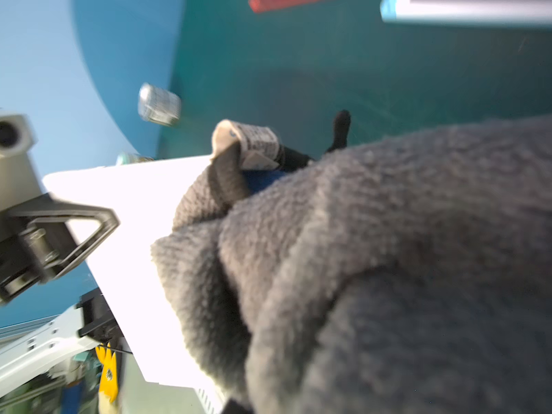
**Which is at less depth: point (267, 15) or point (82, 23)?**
point (267, 15)

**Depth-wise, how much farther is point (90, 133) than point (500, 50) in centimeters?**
38.3cm

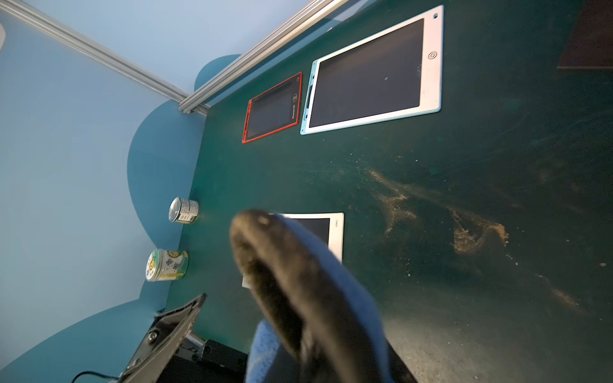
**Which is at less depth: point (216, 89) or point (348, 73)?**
point (348, 73)

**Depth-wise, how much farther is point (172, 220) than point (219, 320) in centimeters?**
17.8cm

